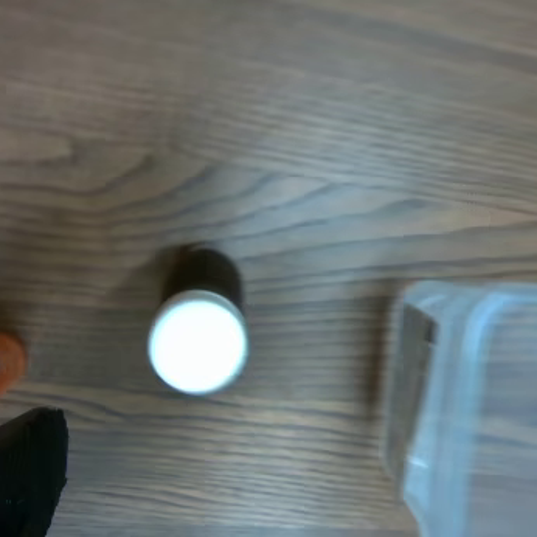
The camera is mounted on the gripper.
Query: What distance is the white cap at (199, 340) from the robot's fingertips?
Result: Something like 2.6 in.
